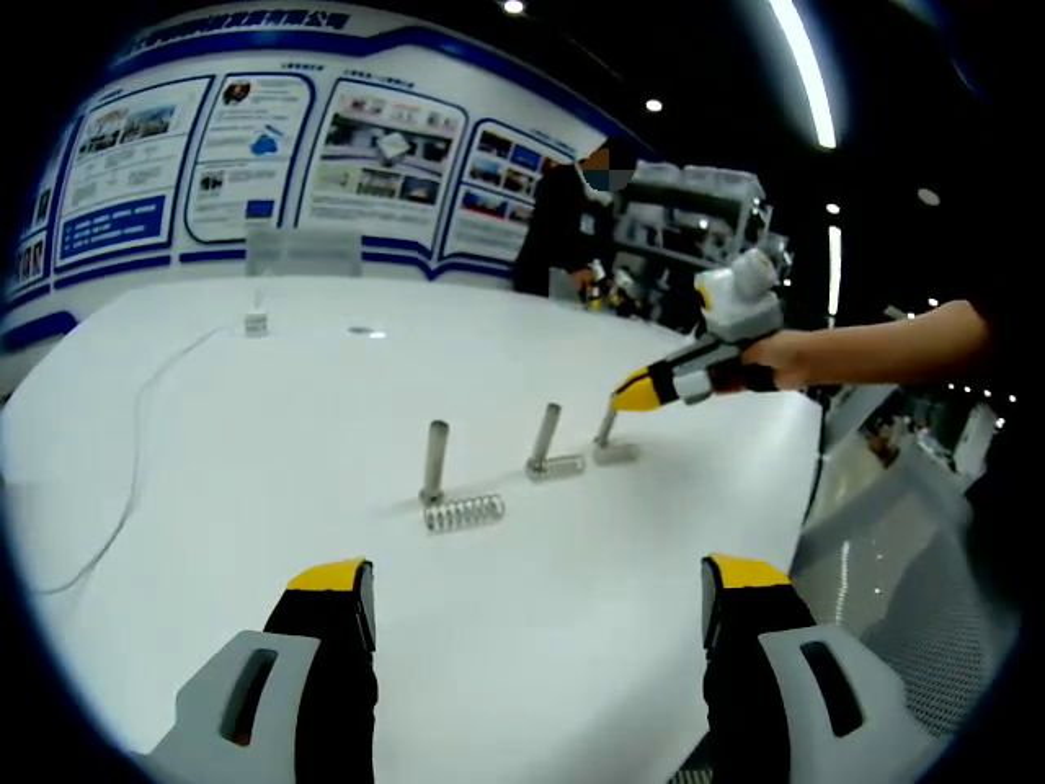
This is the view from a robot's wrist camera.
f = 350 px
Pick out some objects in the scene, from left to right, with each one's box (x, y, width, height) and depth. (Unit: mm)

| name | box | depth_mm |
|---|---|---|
| blue white poster board | [299, 80, 168, 170] | 1580 |
| metal rod | [420, 420, 29, 85] | 217 |
| metal spring | [423, 493, 83, 39] | 205 |
| blue white poster board | [442, 121, 126, 140] | 2212 |
| metal rod | [527, 403, 35, 64] | 267 |
| metal spring | [527, 454, 59, 26] | 294 |

